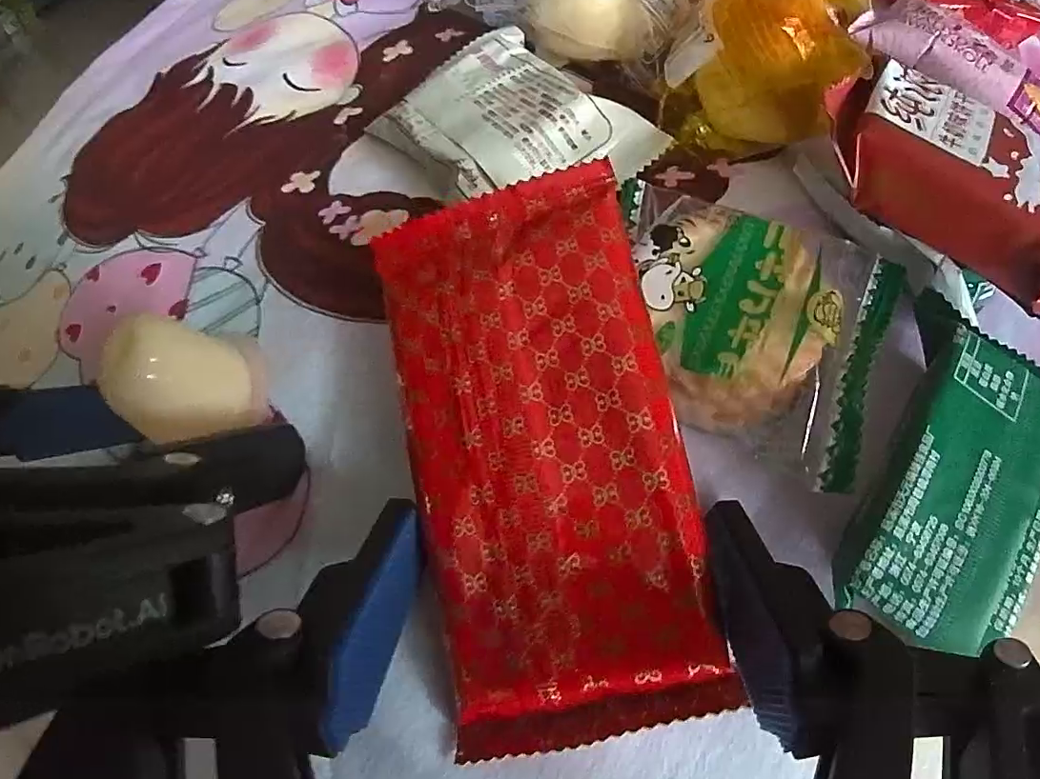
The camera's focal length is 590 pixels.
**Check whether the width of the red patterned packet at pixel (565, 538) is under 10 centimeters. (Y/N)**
Y

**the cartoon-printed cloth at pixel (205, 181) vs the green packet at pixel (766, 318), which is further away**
The cartoon-printed cloth

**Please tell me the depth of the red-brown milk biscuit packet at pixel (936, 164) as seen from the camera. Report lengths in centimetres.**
Around 10.6 centimeters

